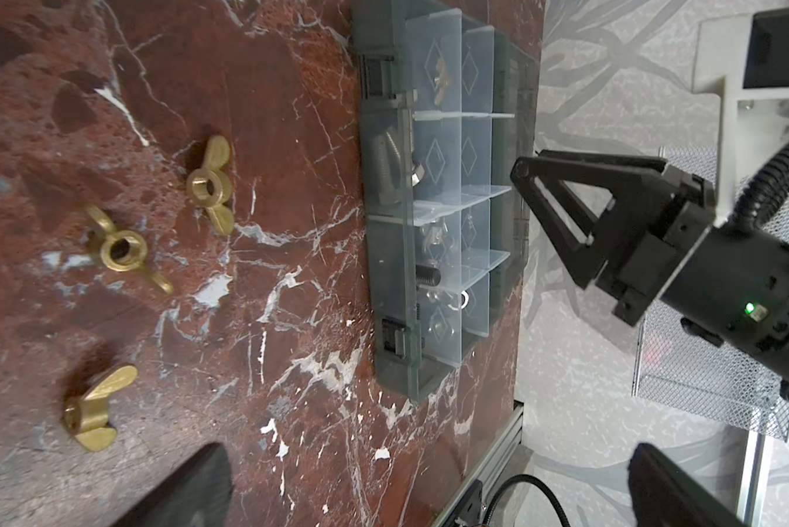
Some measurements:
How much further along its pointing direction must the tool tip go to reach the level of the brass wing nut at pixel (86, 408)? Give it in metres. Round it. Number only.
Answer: 0.06
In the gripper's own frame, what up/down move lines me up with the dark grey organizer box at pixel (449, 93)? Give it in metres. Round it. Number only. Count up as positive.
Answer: 0.04
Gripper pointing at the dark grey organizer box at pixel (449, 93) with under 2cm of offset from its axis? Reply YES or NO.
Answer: NO
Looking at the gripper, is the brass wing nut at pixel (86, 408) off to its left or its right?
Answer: left
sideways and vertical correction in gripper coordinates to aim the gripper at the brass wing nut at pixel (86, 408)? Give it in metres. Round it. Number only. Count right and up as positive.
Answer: -0.14, -0.04
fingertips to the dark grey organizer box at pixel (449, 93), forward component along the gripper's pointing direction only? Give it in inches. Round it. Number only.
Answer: 11
